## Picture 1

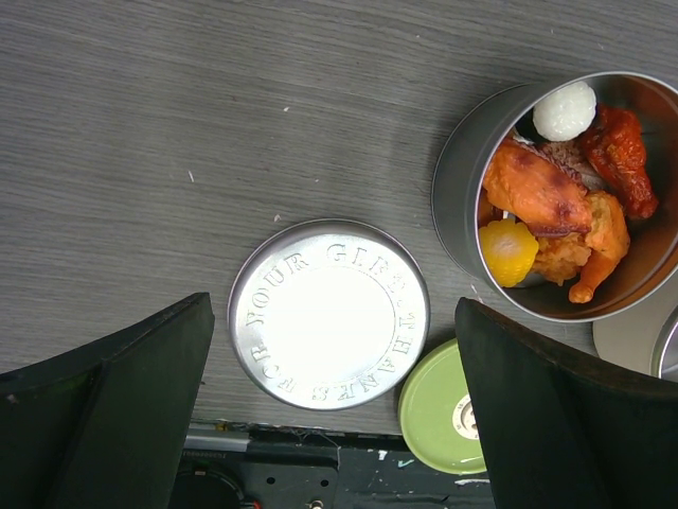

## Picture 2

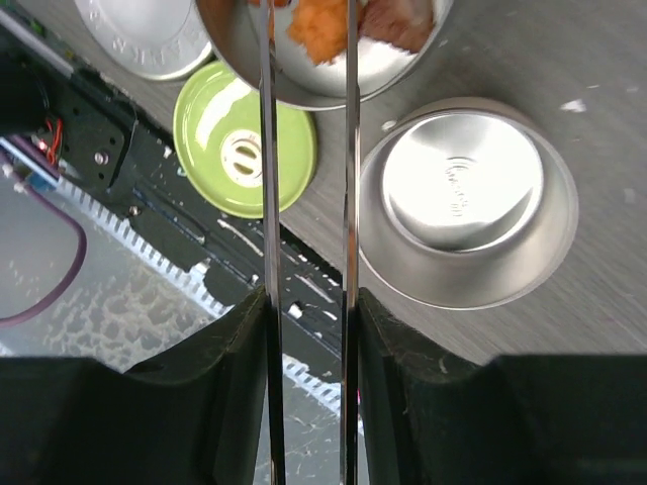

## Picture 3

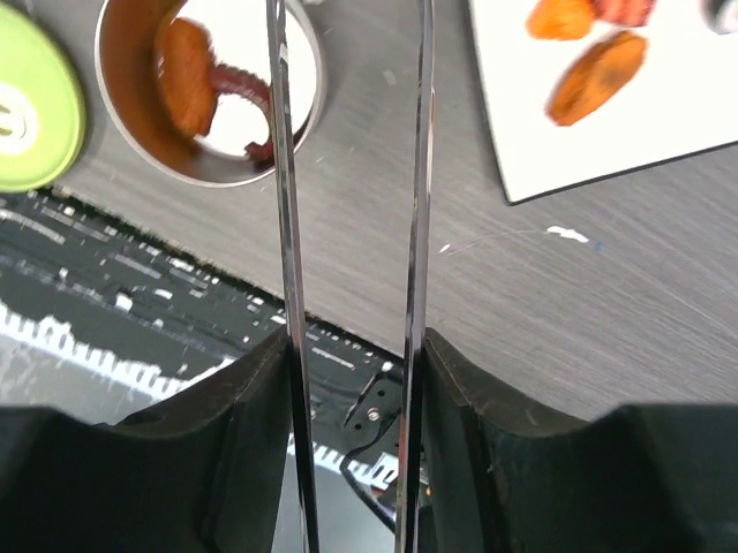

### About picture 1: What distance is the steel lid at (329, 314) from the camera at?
26.6 centimeters

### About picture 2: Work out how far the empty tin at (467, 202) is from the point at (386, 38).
11.3 centimeters

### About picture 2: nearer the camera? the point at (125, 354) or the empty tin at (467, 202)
the empty tin at (467, 202)

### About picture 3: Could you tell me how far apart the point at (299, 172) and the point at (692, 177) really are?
27.7 centimeters

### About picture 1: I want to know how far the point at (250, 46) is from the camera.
23.2 centimeters

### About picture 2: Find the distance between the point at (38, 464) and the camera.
3.0 centimeters

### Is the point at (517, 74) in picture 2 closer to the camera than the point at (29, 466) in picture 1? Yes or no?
no

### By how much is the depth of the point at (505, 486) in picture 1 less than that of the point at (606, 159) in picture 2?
12.4 centimeters

